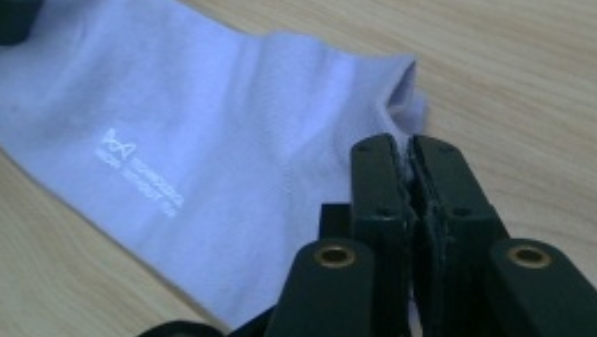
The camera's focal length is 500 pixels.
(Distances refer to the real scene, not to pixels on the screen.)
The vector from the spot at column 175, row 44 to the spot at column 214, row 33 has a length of 0.6 inches.
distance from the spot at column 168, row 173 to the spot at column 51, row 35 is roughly 2.6 inches
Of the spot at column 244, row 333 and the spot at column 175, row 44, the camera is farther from the spot at column 175, row 44.
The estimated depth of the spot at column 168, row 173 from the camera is 6.9 inches.
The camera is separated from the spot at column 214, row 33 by 7.4 inches.
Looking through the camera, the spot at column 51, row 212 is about 7.1 inches away.
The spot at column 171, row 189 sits 6.8 inches from the camera.
